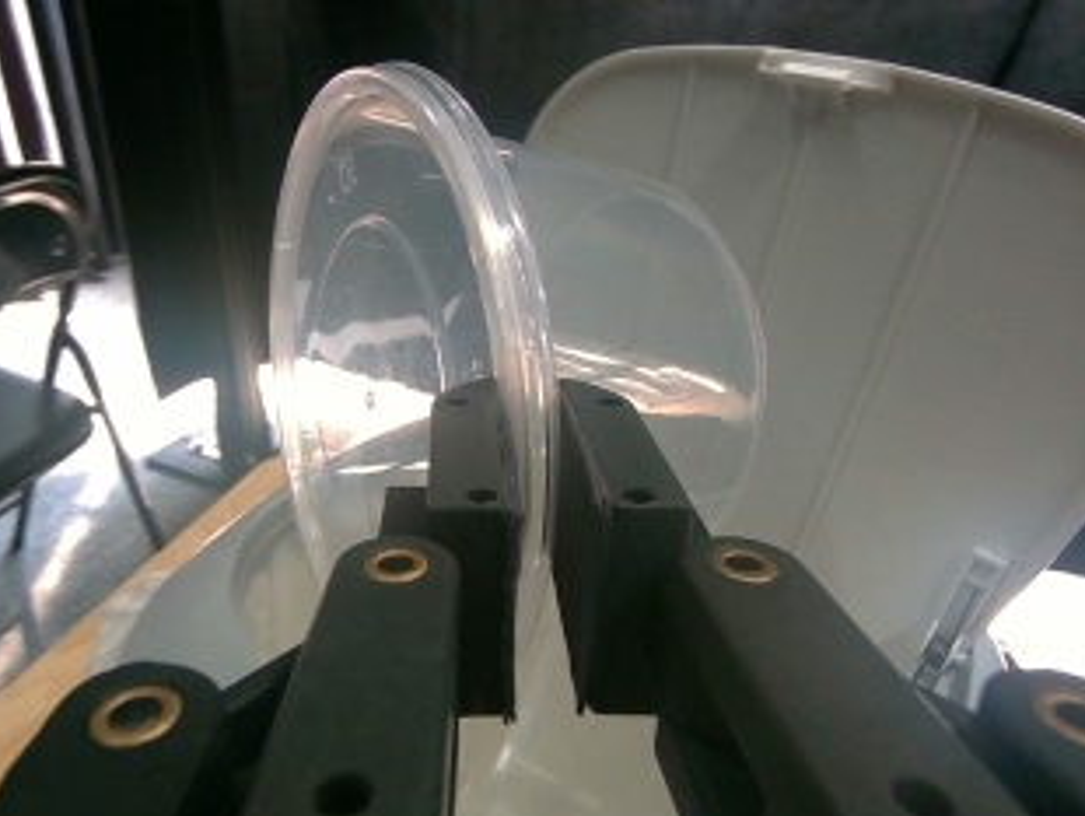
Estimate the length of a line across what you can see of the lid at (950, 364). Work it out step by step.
Real size ≈ 12.8 cm
Edges: (792, 55), (1048, 557)
Size in pixels = √((1048 − 792)² + (557 − 55)²) = 564 px
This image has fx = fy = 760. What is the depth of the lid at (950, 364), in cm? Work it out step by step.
Distance = focal length × real size / size in pixels = 760 × 12.8 / 564 = 17.2 cm
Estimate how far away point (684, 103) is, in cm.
19.7
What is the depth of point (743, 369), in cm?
20.3
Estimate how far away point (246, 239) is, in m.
1.430
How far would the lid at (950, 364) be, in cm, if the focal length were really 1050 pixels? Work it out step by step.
Distance = focal length × real size / size in pixels = 1050 × 12.8 / 564 = 23.8 cm
